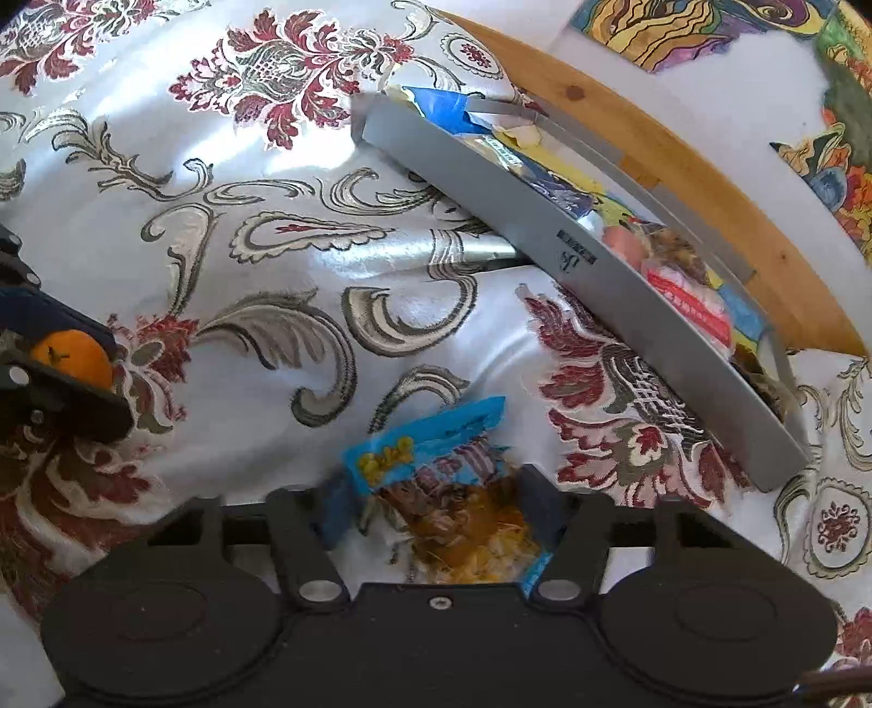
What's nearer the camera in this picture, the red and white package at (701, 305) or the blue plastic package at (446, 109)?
the red and white package

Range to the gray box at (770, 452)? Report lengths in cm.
approximately 16.8 cm

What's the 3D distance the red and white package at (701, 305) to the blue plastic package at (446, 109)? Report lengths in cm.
approximately 23.9 cm

